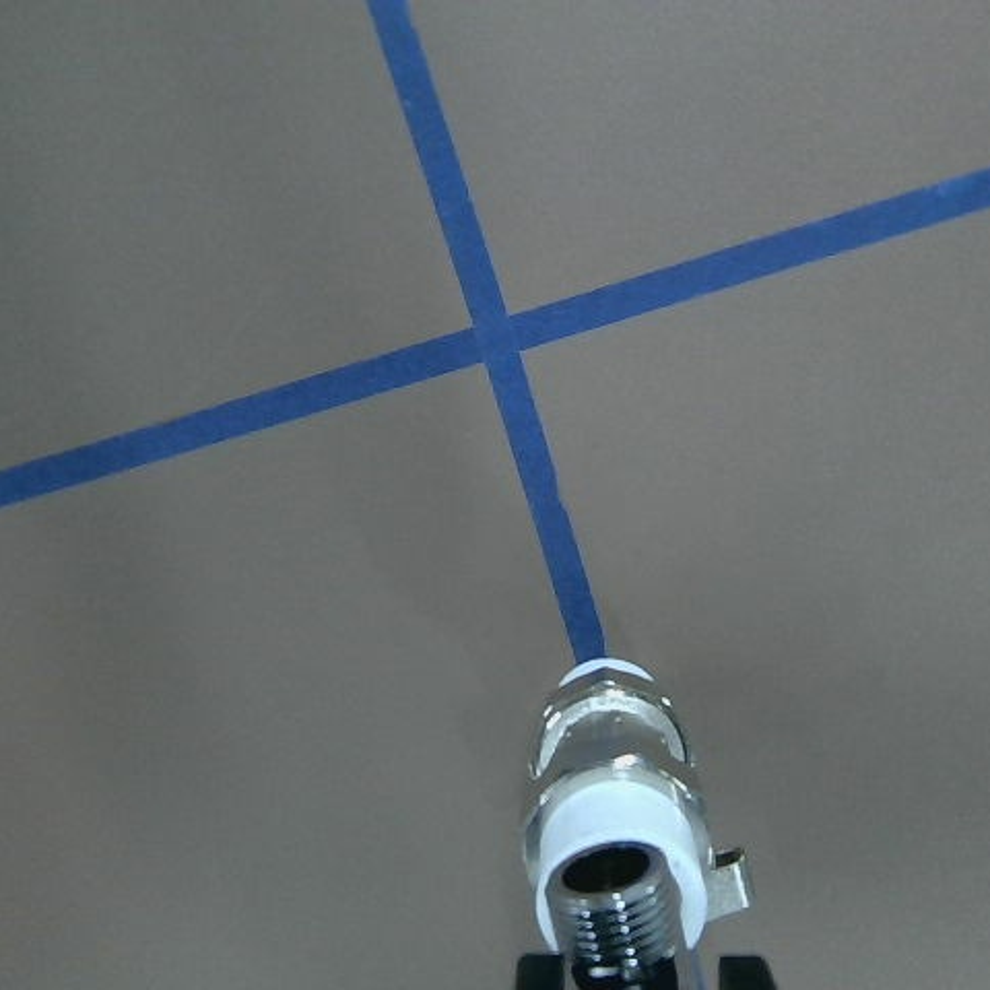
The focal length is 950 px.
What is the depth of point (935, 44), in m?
0.242
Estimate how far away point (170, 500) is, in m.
0.270
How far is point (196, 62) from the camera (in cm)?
25.0
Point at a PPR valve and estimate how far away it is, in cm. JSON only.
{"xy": [630, 877], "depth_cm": 19.2}
